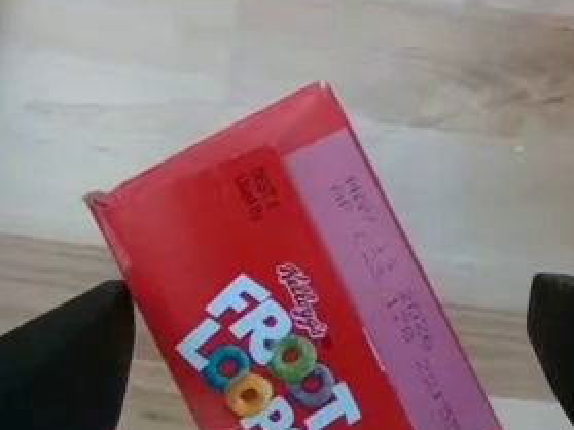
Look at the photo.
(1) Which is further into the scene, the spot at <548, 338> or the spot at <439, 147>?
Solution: spot at <439, 147>
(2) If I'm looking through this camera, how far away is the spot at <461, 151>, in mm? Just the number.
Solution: 232
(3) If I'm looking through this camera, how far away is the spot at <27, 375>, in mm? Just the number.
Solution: 72
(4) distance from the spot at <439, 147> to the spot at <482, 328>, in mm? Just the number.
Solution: 65
